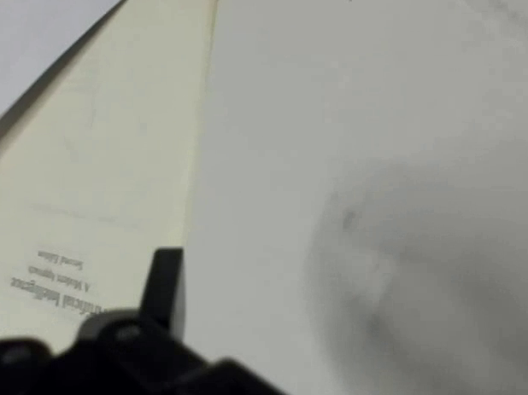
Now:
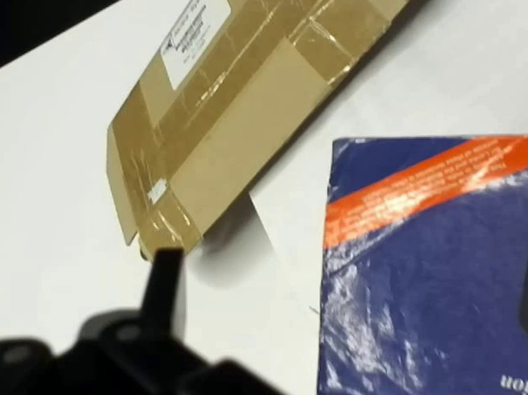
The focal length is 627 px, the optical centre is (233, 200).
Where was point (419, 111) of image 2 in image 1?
out of view
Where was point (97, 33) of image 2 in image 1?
out of view
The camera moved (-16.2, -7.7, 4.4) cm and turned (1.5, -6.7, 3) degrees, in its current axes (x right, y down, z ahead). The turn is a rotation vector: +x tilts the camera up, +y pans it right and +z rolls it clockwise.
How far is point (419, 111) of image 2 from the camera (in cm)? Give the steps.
Match in image 1: out of view, so can't triangulate
Depth by eye: about 32.8 cm
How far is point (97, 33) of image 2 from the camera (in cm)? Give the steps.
Match in image 1: out of view, so can't triangulate
Depth by eye: about 64.2 cm
